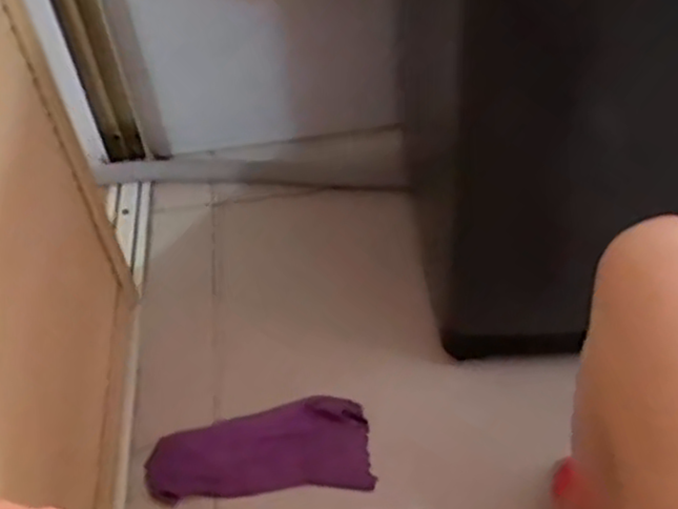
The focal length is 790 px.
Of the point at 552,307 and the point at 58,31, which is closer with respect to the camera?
the point at 552,307

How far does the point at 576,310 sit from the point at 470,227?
0.20m

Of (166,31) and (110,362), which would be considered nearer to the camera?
(110,362)

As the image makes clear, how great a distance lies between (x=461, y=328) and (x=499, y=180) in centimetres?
24.4

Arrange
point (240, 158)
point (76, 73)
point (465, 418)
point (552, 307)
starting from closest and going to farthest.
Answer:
point (552, 307) < point (465, 418) < point (76, 73) < point (240, 158)

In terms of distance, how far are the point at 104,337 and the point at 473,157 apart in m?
0.60

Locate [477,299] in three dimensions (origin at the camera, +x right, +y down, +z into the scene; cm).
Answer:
(20.1, 6.5, 115.8)

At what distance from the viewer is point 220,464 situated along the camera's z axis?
114.2 cm

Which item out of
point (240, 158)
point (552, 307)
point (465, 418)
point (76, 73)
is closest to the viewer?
point (552, 307)

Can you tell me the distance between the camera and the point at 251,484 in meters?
1.10

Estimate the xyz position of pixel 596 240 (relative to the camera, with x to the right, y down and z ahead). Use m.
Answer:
(0.345, -0.019, 1.071)

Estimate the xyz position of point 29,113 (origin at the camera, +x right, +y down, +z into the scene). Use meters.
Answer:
(-0.395, -0.181, 0.995)

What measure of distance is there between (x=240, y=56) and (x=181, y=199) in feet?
1.06

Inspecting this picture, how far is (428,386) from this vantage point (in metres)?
1.30

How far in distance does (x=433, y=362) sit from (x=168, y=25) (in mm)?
848

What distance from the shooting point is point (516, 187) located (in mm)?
1073

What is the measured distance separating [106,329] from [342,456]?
0.40m

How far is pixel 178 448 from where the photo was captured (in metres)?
1.16

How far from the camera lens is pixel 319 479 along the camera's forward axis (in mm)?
1131

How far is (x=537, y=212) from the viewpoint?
1082mm

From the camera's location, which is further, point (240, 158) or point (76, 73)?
point (240, 158)

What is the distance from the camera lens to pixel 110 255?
1254 millimetres

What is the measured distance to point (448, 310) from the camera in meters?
1.18
